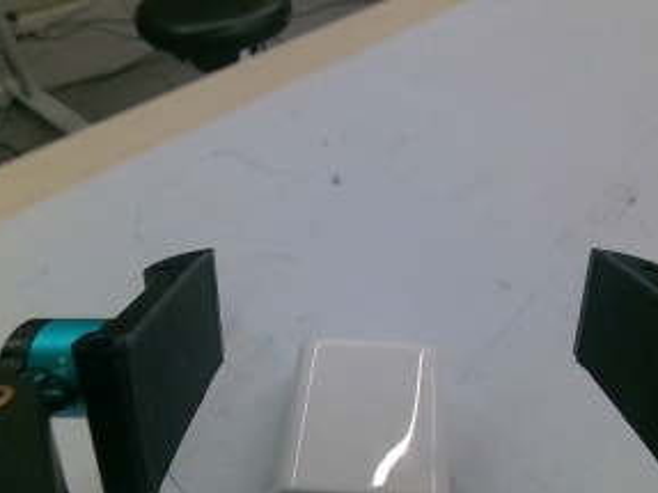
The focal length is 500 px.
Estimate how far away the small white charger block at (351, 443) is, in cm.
13.8
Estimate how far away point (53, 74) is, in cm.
165.2
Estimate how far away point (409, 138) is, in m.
0.280
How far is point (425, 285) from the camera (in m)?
0.209
